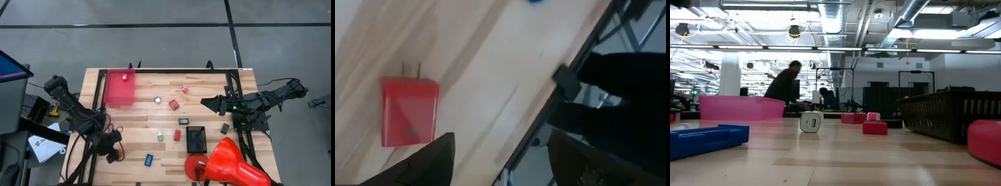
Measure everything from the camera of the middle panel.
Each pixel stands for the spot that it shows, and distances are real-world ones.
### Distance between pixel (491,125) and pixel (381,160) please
Approx. 0.127 m

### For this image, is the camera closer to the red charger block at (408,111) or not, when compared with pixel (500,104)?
Yes

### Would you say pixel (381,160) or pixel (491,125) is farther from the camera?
Pixel (491,125)

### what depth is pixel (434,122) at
Approx. 0.193 m

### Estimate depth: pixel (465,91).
Approx. 0.232 m

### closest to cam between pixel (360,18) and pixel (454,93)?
Pixel (360,18)

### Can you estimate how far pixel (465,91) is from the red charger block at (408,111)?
Approx. 0.069 m

